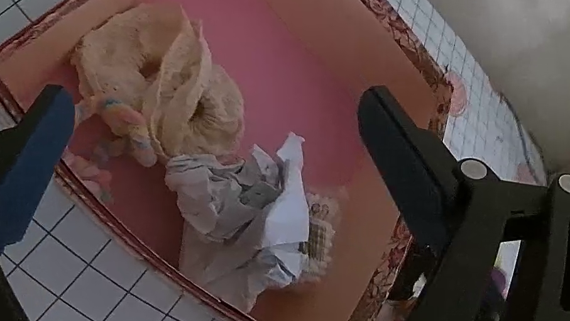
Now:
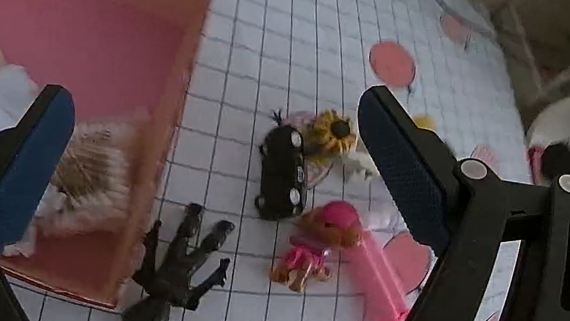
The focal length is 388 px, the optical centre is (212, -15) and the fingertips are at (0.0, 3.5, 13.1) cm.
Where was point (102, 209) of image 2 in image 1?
[309, 274]
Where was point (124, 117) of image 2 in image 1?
[333, 192]
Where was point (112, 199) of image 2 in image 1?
[318, 267]
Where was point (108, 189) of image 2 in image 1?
[320, 258]
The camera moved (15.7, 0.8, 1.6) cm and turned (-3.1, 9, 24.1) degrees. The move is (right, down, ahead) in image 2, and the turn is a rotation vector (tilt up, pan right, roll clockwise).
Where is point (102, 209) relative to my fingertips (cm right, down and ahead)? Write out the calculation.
Same point in image 1: (309, 274)
Lens distortion: too large to triangulate
Estimated depth ≈ 19.1 cm
Right of the camera ≈ -6.4 cm
Down from the camera ≈ 12.9 cm
From the fingertips = (right, down, depth) − fingertips = (-6.4, 12.9, 19.1) − (0.0, 3.5, 13.1) = (-6.4, 9.4, 6.0) cm
Is that point where the fingertips would close? no
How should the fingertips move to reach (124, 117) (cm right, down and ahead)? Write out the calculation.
Same point in image 1: (333, 192)
Lens distortion: too large to triangulate
Estimated depth ≈ 25.4 cm
Right of the camera ≈ -6.1 cm
Down from the camera ≈ 9.2 cm
From the fingertips = (right, down, depth) − fingertips = (-6.1, 9.2, 25.4) − (0.0, 3.5, 13.1) = (-6.1, 5.7, 12.3) cm
Is that point where the fingertips would close? no
